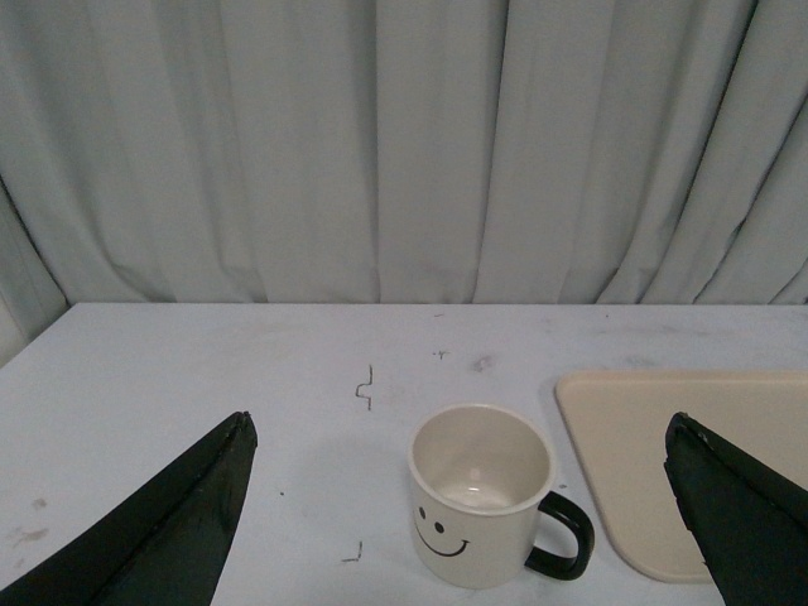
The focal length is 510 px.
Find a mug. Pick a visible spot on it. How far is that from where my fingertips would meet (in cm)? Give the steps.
Where the fingertips would meet: at (447, 416), depth ≈ 10.2 cm
Mug: at (481, 461), depth ≈ 37.7 cm
Forward = object depth - fingertip depth = 37.7 - 10.2 = 27.5 cm
Right of the fingertips ≈ 5.0 cm
Down from the fingertips ≈ 9.2 cm
Distance = √(forward² + right² + down²) = √(27.5² + 5.0² + 9.2²) = 29.4 cm
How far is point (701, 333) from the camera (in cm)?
59.0
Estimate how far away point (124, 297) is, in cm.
63.7
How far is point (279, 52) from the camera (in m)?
0.449
